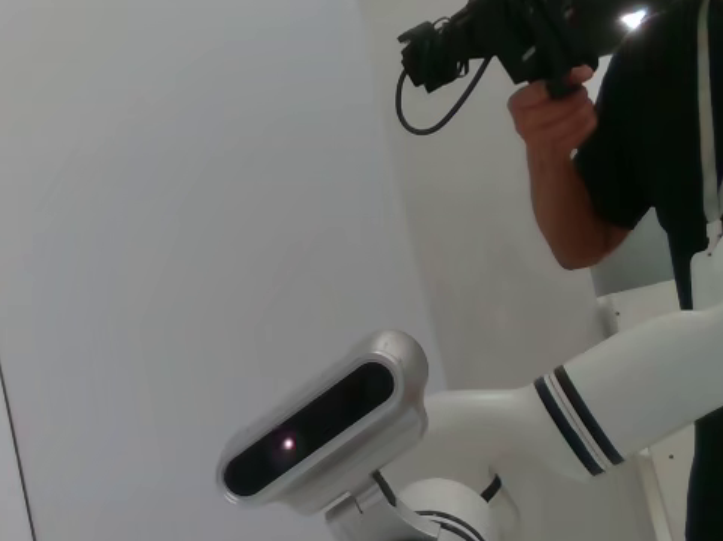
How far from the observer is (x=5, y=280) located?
758mm

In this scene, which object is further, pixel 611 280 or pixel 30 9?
pixel 611 280

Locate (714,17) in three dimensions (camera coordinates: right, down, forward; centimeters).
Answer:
(32.3, -23.2, 87.9)

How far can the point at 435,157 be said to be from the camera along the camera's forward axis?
169.8cm

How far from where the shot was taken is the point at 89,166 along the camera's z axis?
77.3cm

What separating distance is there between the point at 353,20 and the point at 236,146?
0.494ft

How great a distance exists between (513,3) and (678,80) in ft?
0.733

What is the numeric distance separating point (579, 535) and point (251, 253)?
1201mm

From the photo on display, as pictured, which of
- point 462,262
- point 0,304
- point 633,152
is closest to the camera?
point 0,304

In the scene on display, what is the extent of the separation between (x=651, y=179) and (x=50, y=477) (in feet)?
2.106

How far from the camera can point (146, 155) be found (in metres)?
0.778

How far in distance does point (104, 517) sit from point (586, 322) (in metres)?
1.138

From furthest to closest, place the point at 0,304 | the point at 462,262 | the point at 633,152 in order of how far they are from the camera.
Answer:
the point at 462,262
the point at 633,152
the point at 0,304

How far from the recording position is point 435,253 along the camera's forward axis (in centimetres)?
168.5

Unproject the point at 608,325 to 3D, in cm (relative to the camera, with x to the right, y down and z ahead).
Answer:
(44.6, 10.1, 169.4)

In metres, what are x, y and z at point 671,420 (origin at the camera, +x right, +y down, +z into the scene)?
(0.166, 0.081, 0.503)

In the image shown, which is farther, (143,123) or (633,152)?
(633,152)

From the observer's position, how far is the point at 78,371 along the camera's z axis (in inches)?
29.78

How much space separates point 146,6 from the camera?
792mm

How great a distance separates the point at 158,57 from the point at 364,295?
270mm

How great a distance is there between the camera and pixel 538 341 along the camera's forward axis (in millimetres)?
1687

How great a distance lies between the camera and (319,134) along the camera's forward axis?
0.790 metres

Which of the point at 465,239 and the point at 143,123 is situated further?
the point at 465,239
